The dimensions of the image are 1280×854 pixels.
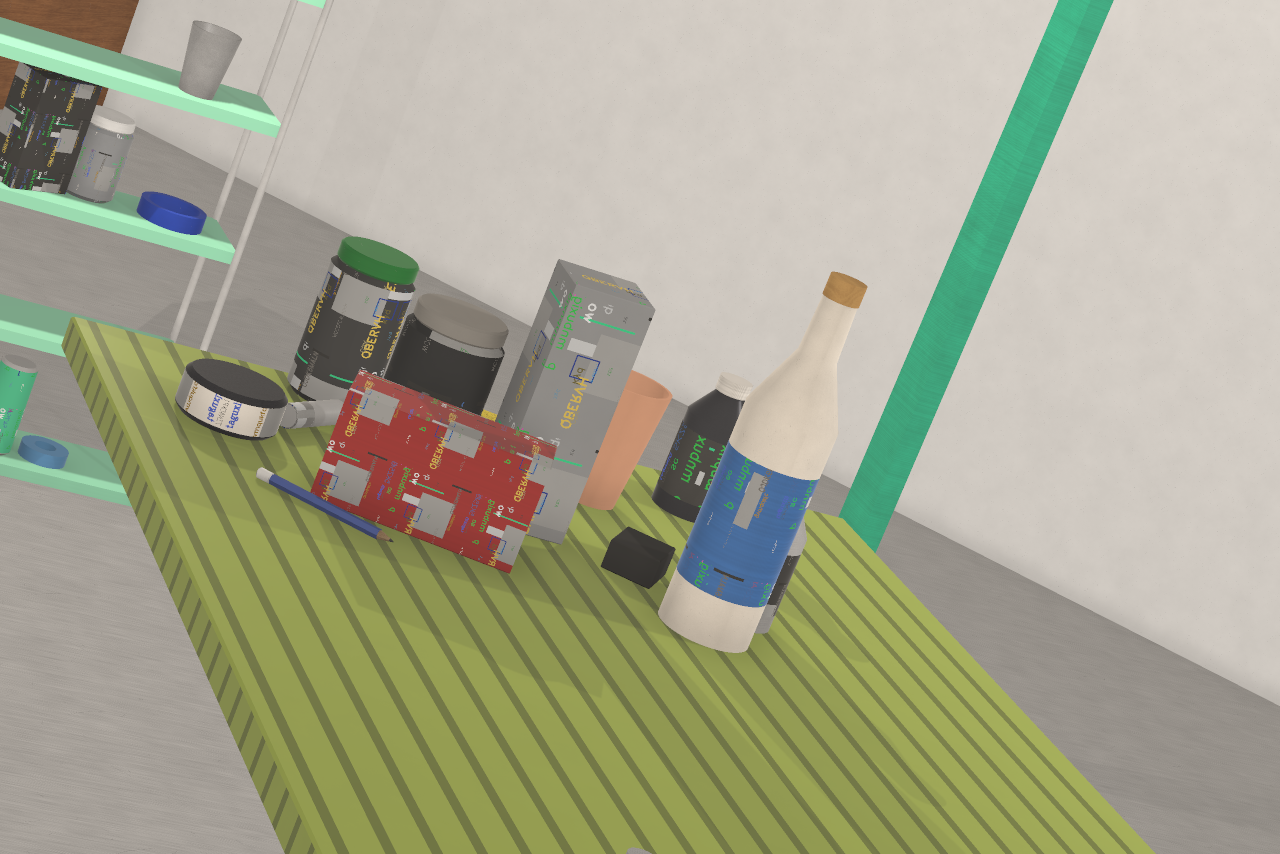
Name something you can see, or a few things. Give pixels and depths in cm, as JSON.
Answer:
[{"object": "block", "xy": [638, 557], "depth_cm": 247.0}, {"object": "pencil", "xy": [321, 504], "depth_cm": 234.7}]

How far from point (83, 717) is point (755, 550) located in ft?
4.940

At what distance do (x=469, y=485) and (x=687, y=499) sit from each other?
367mm

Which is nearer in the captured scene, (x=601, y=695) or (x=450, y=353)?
(x=601, y=695)

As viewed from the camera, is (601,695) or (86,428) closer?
(601,695)

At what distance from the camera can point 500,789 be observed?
1.978 metres

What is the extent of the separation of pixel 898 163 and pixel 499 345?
3.480 m

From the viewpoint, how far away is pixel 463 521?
7.775 feet

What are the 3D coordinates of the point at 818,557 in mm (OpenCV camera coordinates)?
(157, 115, 2739)

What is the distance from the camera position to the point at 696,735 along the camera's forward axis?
7.232 ft

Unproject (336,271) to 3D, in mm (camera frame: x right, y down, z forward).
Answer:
(-251, -129, 2573)

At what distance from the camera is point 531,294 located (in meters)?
6.195

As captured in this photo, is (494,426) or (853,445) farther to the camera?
(853,445)

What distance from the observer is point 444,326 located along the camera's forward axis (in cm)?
243.8

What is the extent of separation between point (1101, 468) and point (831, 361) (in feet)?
11.421

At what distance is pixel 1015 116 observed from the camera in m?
4.396

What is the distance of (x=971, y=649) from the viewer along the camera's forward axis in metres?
5.275

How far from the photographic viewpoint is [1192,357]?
5676 mm
